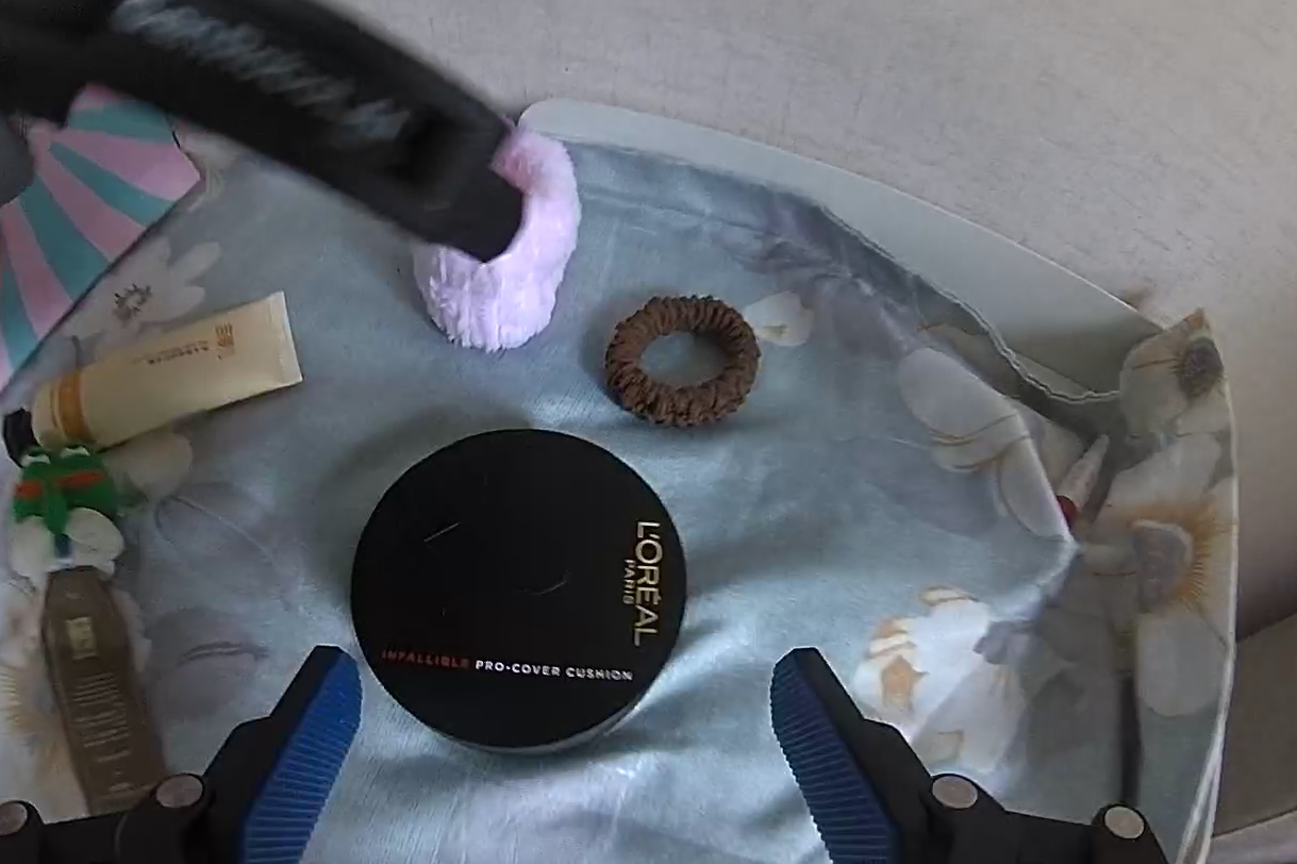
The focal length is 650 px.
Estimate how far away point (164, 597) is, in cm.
15.8
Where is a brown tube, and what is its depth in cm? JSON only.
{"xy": [101, 698], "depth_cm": 13.7}
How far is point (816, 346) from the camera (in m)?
0.195
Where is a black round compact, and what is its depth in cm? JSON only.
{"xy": [521, 592], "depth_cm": 13.7}
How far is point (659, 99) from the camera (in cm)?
19.4
